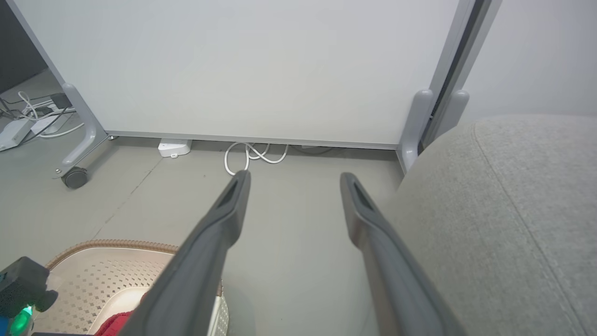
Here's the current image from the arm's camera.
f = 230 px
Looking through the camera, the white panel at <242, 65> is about 0.524 metres away.
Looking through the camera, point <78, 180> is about 0.646 metres away.
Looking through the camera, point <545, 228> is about 0.150 metres away.
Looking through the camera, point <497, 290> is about 0.152 metres away.
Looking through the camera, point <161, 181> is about 0.661 metres away.
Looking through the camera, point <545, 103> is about 0.486 metres away.
